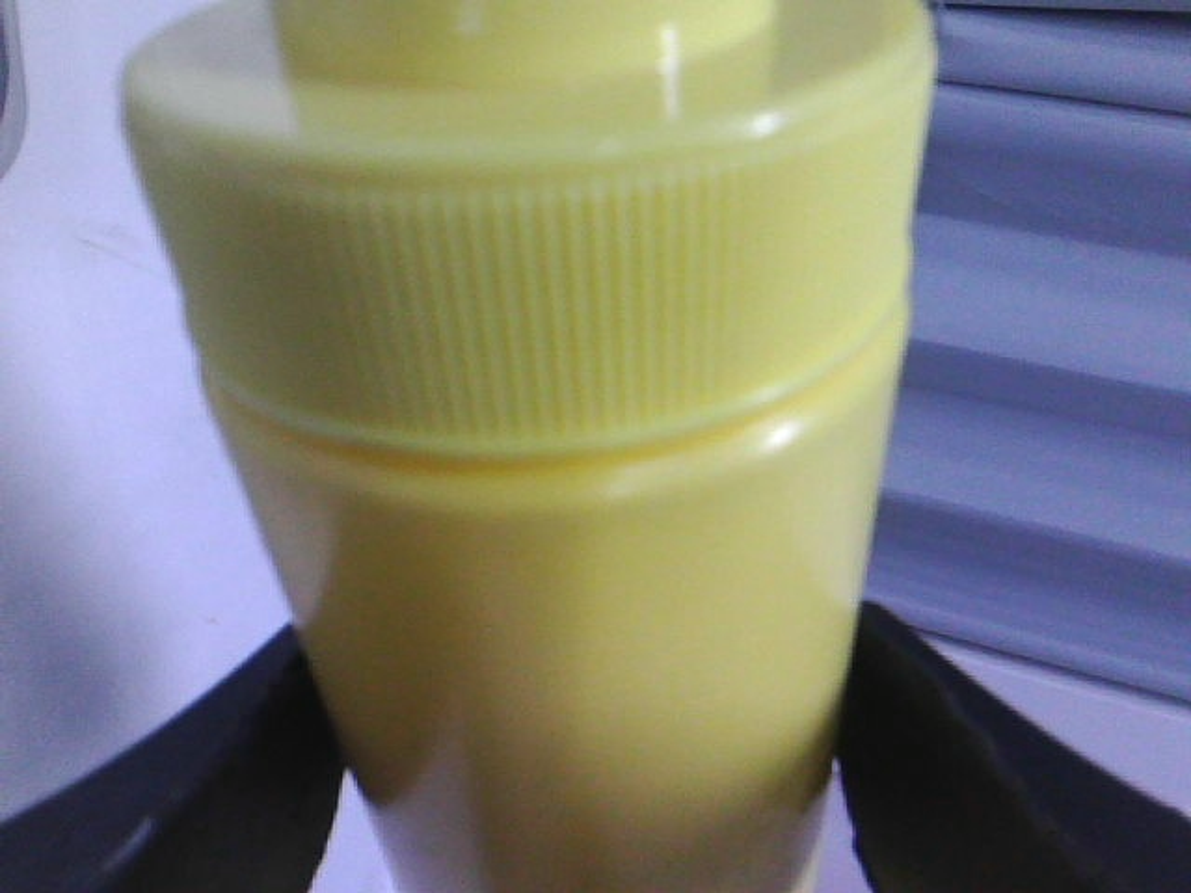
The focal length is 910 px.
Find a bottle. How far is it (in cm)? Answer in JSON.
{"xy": [544, 274], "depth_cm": 5.7}
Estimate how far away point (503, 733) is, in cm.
7.9
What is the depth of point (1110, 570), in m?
0.867
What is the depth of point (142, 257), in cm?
23.2
